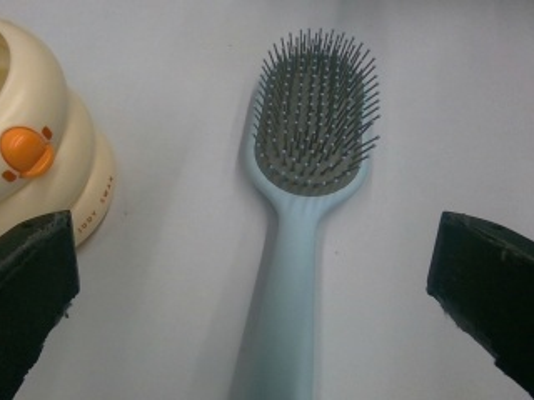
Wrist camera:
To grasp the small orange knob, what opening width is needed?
Roughly 2.0 centimetres
